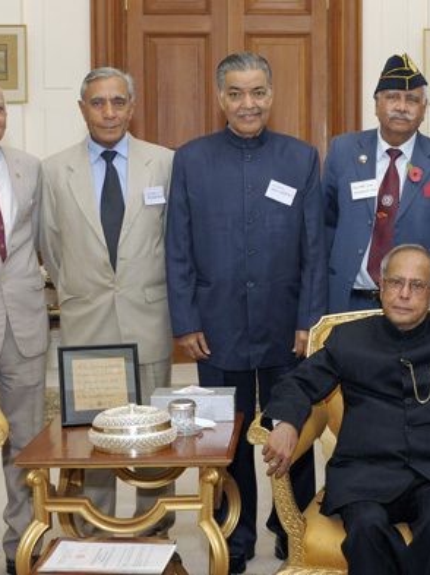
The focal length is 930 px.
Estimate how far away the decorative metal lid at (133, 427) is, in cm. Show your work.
Edges: (88, 438), (171, 422)
True span ~ 26.0 cm
Span in the image = sqrt((171 - 88)**2 + (438 - 422)**2) = 85 px
Depth = focal length * true span / span in the image = 930 * 26.0 / 85 = 284.5 cm
